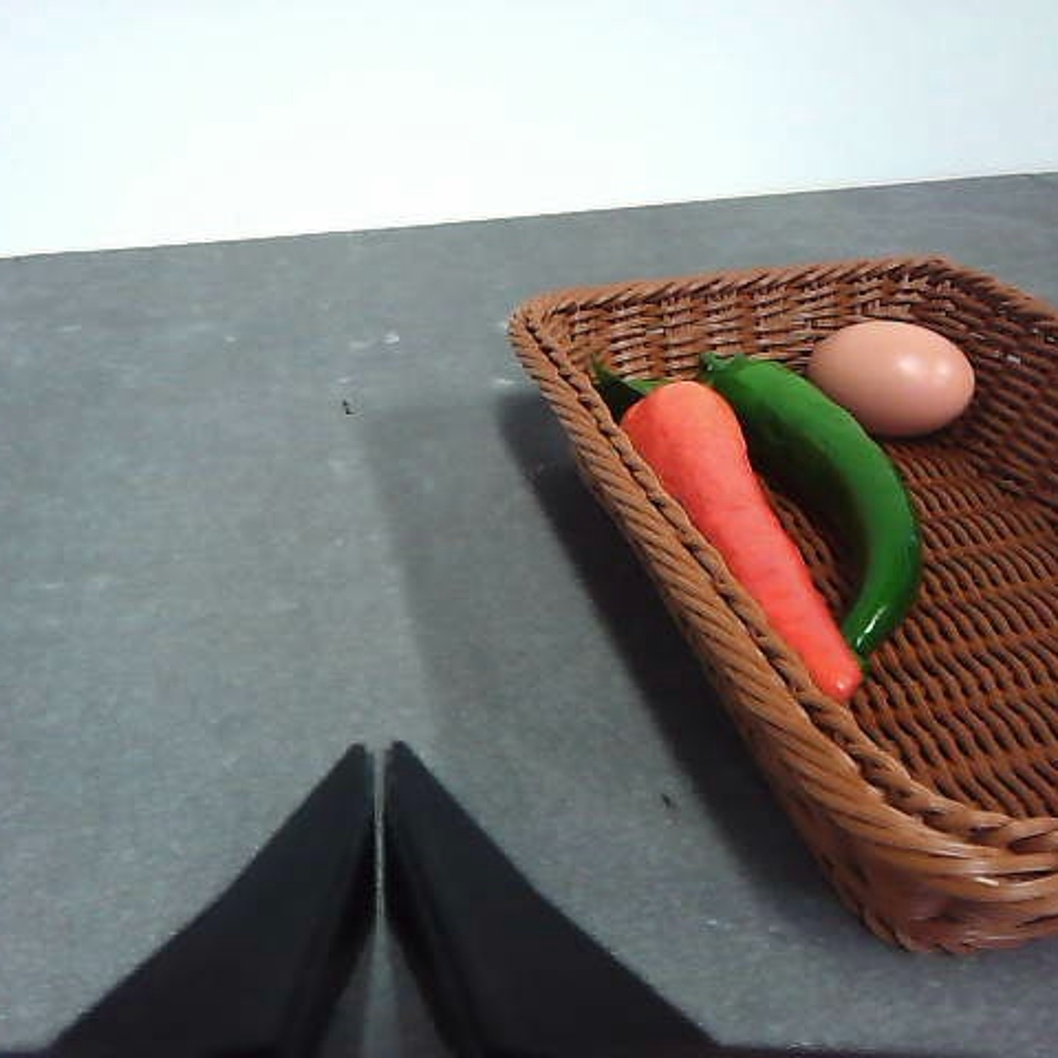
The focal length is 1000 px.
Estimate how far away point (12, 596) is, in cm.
36.8
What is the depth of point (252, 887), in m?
0.087
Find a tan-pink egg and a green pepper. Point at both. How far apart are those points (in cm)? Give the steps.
Tan-pink egg: at (895, 373), depth ≈ 38.0 cm
Green pepper: at (812, 446), depth ≈ 34.8 cm
Offset in the image plane ≈ 5.4 cm
Depth offset = 38.0 - 34.8 = 3.2 cm
Total distance = √(offset in the image plane² + depth offset²) = √(5.4² + 3.2²) = 6.3 cm
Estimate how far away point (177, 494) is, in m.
0.422
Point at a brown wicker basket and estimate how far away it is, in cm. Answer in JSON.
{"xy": [924, 787], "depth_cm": 18.5}
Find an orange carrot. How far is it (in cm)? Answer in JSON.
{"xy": [684, 428], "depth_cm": 33.9}
